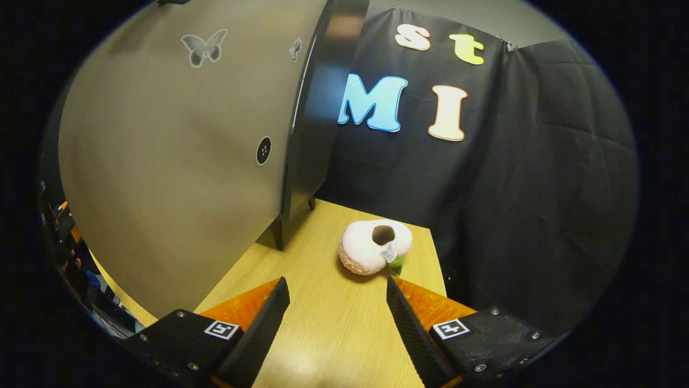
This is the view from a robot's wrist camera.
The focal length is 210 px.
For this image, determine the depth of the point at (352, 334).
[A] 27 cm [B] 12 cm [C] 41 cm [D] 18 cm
A
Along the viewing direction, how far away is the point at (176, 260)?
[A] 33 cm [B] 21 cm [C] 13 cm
C
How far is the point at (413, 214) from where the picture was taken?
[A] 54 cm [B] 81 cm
B
